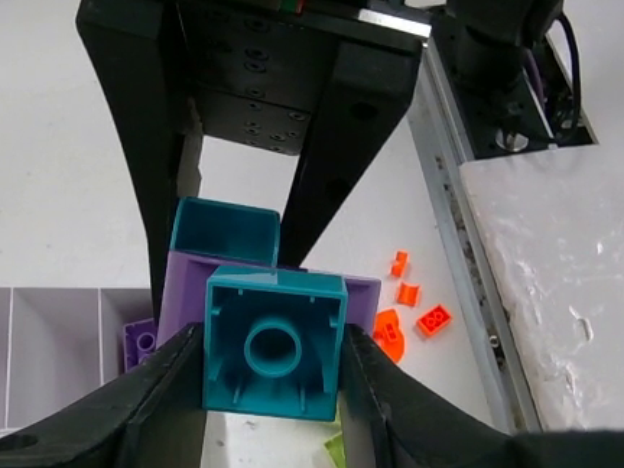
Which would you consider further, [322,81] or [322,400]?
[322,81]

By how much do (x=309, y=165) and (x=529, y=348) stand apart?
0.35 meters

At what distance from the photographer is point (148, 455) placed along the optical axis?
0.275ft

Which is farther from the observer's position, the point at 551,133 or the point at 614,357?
the point at 551,133

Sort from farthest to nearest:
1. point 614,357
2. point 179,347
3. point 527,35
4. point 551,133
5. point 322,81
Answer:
point 551,133 → point 527,35 → point 614,357 → point 322,81 → point 179,347

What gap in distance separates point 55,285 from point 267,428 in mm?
226

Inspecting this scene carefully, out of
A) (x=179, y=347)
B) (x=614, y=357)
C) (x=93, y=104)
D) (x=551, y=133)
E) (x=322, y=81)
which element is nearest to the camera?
(x=179, y=347)

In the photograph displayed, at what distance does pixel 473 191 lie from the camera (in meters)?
0.52

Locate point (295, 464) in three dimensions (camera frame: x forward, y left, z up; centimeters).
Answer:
(40.9, 1.2, -17.1)

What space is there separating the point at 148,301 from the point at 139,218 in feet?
0.44

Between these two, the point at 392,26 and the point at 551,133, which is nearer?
the point at 392,26

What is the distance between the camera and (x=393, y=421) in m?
0.08

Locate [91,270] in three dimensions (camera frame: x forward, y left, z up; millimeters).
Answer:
(491, 195, -33)

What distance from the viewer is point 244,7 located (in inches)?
5.35

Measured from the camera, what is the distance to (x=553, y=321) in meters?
0.45

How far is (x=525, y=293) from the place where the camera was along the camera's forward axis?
1.531 ft

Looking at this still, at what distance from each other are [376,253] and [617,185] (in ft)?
0.74

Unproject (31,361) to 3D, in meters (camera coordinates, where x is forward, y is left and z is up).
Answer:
(0.360, 0.185, -0.084)

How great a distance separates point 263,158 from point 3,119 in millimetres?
278

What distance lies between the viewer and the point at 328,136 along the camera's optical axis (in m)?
0.15

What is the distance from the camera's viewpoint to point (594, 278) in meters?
0.47

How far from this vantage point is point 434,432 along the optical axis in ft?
0.25

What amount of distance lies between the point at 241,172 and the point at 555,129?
299mm
